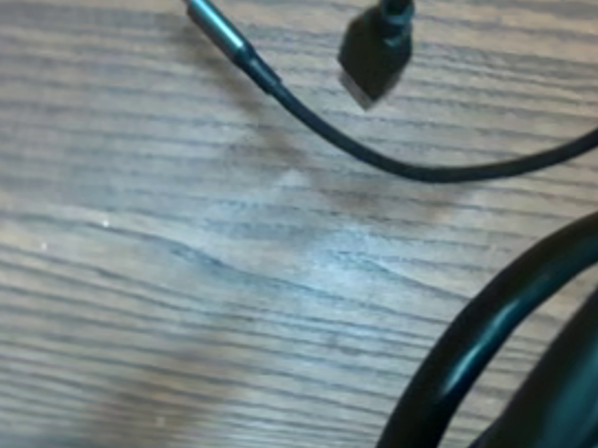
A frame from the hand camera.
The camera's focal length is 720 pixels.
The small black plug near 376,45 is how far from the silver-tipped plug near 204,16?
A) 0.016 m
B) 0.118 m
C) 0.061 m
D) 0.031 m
C) 0.061 m
